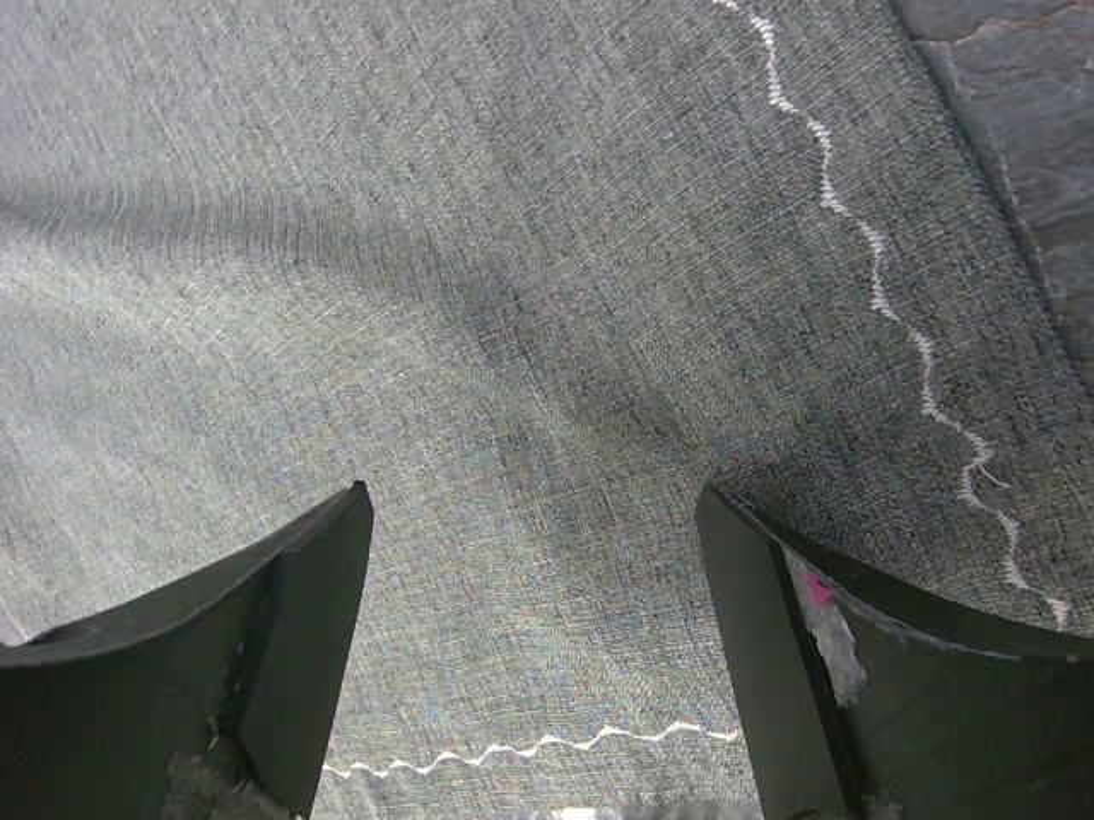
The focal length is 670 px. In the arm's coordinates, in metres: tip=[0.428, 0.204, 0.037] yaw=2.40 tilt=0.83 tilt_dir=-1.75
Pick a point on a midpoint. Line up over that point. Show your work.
Midpoint: pixel (532, 496)
Spot straight below the gripper: (582, 478)
Error right in the picture ~ -0.015 m
Error up in the picture ~ -0.007 m
Picture right, in the arm's axes = (cos(yaw), sin(yaw)) = (cos(2.40), sin(2.40)) = (-0.737, 0.675)
Picture up, in the arm's axes = (-sin(yaw), cos(yaw)) = (-0.675, -0.737)
Move = error right * picture right + error up * picture up = -0.015 * (-0.737, 0.675) + (-0.007) * (-0.675, -0.737) = (0.016, -0.005) m
Target = tip + move = (0.428, 0.204) + (0.016, -0.005) = (0.444, 0.199) m
Length of the move = sqrt(0.016**2 + (-0.005)**2) = 0.017 m
Lined up to begin with (within 0.02 m)? 0.017 < 0.02, so yes
